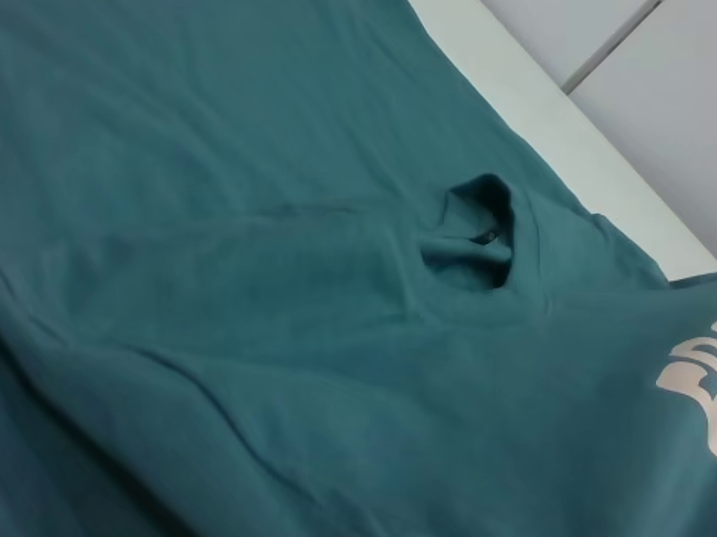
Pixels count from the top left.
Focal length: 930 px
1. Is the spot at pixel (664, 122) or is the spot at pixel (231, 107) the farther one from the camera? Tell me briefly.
Looks like the spot at pixel (664, 122).
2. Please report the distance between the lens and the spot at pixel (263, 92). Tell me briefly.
45.0 centimeters from the camera.
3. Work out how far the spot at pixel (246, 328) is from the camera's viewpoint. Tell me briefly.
About 32.3 centimeters from the camera.
